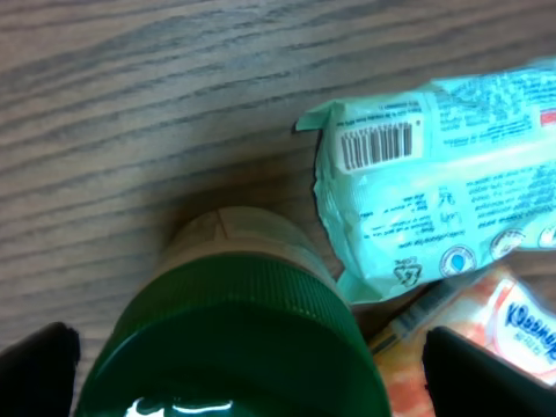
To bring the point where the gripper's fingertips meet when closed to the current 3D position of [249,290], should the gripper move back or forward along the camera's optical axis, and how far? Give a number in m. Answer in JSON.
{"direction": "back", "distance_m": 0.023}

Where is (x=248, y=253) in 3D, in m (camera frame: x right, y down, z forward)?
(-0.007, 0.010, 0.086)

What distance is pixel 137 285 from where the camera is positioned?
0.156m

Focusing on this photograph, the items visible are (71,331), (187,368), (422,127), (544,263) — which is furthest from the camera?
(544,263)

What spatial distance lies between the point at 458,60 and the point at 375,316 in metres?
0.110

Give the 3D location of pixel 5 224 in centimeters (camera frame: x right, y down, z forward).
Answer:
(-11.2, 0.6, 14.7)

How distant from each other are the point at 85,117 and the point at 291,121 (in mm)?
80

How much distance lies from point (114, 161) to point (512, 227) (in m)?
0.149

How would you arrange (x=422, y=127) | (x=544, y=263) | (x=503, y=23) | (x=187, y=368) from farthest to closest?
(x=544, y=263) > (x=503, y=23) > (x=422, y=127) > (x=187, y=368)

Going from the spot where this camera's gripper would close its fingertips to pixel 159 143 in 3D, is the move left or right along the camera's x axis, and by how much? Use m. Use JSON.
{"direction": "left", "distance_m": 0.042}

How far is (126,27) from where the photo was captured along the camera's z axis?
136 millimetres

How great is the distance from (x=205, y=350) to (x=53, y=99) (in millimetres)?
123

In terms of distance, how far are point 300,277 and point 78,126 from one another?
0.113 meters

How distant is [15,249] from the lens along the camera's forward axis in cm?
14.9

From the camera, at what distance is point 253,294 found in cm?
7.0

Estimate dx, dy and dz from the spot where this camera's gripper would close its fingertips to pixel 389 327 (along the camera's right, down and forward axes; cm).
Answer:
(5.2, 1.5, 6.4)

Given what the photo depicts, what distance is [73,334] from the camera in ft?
0.297

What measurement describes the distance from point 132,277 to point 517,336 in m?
0.151

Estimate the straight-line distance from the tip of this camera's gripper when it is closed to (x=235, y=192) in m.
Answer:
0.071

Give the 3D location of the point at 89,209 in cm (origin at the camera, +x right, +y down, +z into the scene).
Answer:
(-7.7, 0.0, 14.8)

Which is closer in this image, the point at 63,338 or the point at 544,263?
the point at 63,338

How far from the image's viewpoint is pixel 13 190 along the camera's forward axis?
144 millimetres

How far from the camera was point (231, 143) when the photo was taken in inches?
5.83

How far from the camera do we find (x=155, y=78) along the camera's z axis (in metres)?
0.141

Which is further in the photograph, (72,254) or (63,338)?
(72,254)

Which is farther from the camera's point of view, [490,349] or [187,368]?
[490,349]

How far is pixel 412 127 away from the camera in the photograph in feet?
0.419
